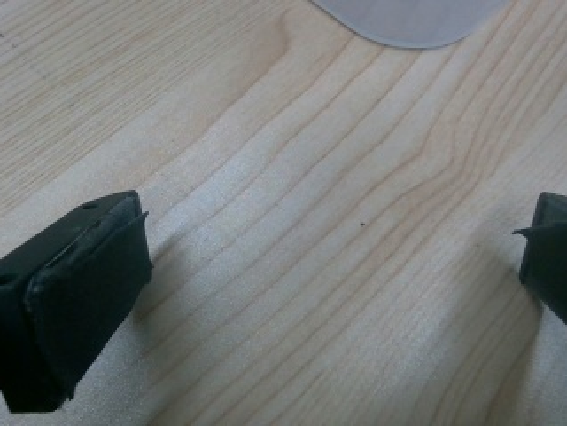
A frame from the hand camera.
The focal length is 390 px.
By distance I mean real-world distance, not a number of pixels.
### Could you work out the distance between the spot at pixel (383, 377) and the spot at pixel (101, 68)?
Straight line: 12.1 centimetres.

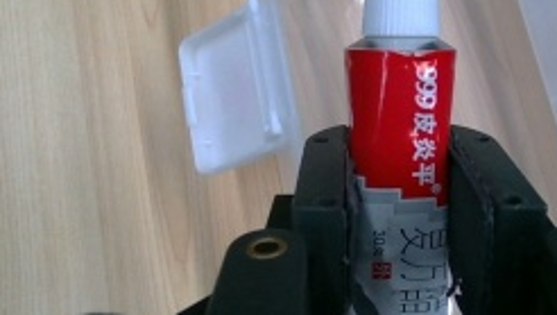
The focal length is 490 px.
### Could you work out the distance between the box latch seen at (232, 87) and the tube seen at (399, 125)?
Straight line: 15.6 centimetres.

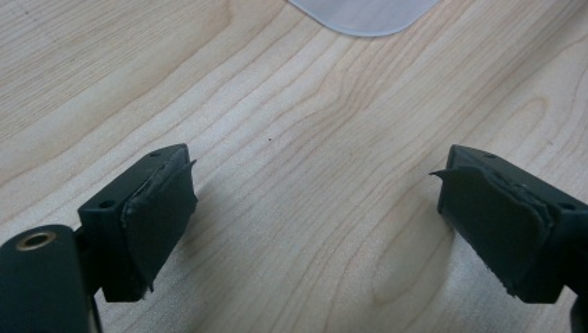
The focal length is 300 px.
### Could you work out the distance between the spot at pixel (10, 211) and the spot at pixel (208, 222)?
Straight line: 6.7 centimetres.

